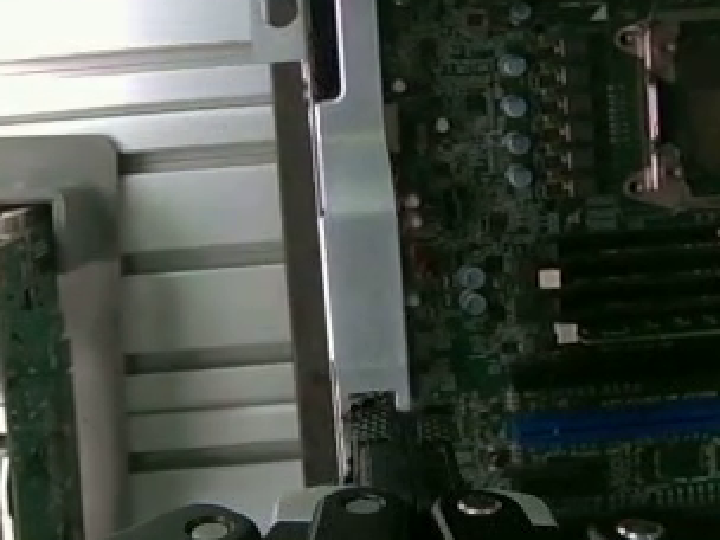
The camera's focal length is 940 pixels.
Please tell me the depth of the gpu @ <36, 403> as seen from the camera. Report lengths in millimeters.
314

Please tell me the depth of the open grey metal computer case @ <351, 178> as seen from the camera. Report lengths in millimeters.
206

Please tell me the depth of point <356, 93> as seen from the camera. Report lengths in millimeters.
212

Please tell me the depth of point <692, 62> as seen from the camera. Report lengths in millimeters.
344

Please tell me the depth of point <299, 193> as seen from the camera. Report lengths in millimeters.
350

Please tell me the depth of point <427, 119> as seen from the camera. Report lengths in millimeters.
346

